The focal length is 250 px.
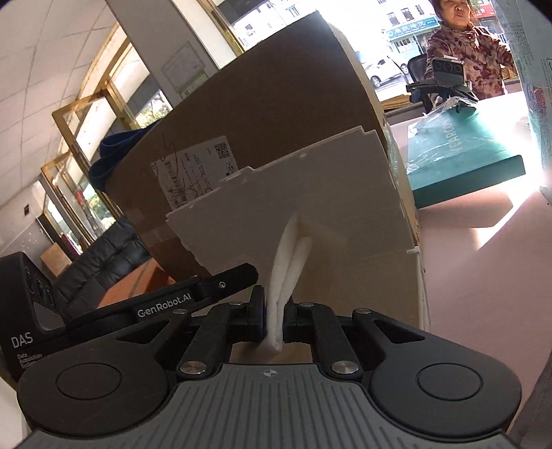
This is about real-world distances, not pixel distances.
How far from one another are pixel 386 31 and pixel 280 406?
372.4cm

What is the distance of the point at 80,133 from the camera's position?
283.5cm

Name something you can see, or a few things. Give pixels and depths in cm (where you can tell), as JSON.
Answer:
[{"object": "teal flat box", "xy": [462, 155]}, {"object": "folded white tissue", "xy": [289, 256]}, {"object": "pink tabletop", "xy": [483, 276], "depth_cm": 19.8}, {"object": "big brown carton", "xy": [276, 104], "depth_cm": 20.2}, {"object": "white box", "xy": [311, 207], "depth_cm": 18.1}]

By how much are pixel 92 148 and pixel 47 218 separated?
2324mm

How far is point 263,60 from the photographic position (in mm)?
182

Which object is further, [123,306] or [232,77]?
[232,77]

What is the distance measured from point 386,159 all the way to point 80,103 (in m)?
3.234

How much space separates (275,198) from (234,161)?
9.0 cm

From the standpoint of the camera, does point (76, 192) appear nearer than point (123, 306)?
No

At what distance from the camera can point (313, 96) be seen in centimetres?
18.7

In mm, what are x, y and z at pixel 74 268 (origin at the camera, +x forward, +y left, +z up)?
(1451, 1390, -264)

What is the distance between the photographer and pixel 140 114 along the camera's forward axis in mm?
3404

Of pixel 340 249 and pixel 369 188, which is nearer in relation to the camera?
pixel 369 188

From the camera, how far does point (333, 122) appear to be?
0.634ft

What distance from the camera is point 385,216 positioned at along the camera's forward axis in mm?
163

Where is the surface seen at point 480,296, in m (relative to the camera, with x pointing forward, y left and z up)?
(0.186, -0.213, -0.065)

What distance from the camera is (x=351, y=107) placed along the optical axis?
0.591 ft

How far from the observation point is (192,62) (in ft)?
4.397
